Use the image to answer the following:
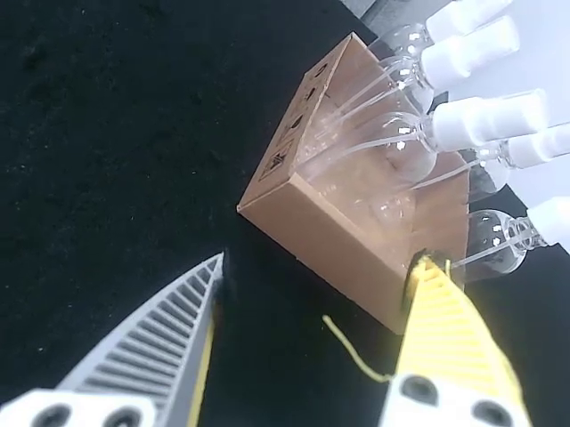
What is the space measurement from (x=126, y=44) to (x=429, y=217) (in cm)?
27.3

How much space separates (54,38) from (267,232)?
0.512 ft

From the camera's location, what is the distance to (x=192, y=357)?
0.329ft

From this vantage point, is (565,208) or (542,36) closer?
(565,208)

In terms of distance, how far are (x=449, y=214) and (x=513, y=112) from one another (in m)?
0.18

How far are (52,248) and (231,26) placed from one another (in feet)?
0.69

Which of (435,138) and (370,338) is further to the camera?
(370,338)

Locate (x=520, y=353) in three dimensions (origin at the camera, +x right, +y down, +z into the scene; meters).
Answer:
(0.229, 0.136, 0.378)

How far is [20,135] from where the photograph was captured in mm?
186

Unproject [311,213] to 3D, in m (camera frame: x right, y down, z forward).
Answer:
(0.019, 0.003, 0.216)

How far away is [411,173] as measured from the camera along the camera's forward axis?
0.21 meters

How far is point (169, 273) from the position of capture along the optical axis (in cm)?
20.4

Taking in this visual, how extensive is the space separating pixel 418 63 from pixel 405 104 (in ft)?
0.08

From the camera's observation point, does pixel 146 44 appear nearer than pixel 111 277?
No

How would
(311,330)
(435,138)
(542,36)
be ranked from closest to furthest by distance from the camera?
1. (435,138)
2. (311,330)
3. (542,36)

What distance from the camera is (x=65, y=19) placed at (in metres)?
0.22

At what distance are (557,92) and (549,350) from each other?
15.13 inches

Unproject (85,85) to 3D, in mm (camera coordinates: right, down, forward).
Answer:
(-100, -65, 215)

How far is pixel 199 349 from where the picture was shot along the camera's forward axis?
106mm

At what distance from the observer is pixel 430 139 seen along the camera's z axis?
19.7 centimetres

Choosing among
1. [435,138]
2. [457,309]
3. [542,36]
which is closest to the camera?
[457,309]

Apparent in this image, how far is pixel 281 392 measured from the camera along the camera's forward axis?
218 mm

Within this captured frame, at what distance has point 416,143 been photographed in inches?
7.97
